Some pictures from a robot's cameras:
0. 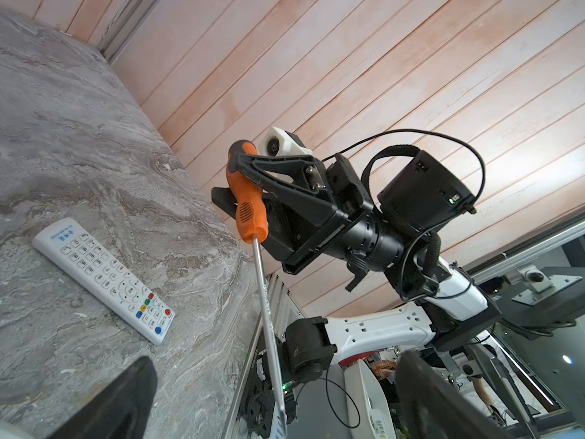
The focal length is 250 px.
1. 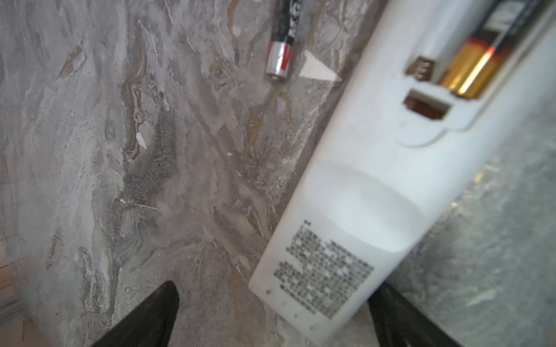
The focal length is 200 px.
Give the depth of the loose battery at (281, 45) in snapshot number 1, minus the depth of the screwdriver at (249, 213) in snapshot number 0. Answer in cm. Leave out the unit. -8.8
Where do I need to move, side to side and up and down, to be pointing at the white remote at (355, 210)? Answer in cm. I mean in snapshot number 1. 3.2 to the right, then 4.5 up
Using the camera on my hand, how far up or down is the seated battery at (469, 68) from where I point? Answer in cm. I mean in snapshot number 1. 8.9 up
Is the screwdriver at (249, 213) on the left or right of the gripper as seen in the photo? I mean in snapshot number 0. left
